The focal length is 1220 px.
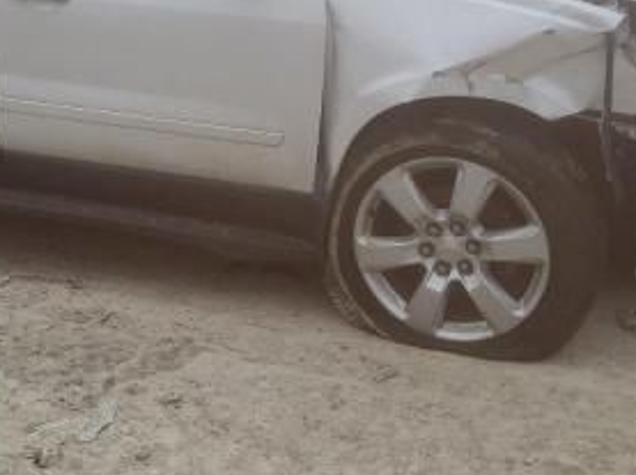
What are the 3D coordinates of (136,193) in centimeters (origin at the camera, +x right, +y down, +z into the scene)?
(-59, -14, 395)

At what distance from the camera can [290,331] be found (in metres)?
3.96

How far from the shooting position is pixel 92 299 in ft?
13.7

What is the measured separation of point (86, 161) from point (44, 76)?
0.31 metres

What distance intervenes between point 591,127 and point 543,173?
22 centimetres

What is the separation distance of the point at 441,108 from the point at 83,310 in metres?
1.39

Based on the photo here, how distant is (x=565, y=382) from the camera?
3.65 m

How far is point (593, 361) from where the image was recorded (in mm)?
3804

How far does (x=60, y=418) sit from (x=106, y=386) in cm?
22

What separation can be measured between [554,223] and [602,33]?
54cm

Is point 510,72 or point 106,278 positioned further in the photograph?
point 106,278

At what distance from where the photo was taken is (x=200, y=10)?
3633 millimetres

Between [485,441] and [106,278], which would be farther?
[106,278]

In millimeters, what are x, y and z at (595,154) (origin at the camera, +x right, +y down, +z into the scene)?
(794, -241, 3613)

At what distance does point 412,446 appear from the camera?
10.8 feet

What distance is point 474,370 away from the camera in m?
3.69

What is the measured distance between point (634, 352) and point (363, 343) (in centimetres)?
82

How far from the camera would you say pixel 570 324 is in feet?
12.0

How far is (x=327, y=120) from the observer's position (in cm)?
364

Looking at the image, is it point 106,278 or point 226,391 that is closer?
point 226,391

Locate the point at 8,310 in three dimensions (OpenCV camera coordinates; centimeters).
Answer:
(-104, 25, 407)
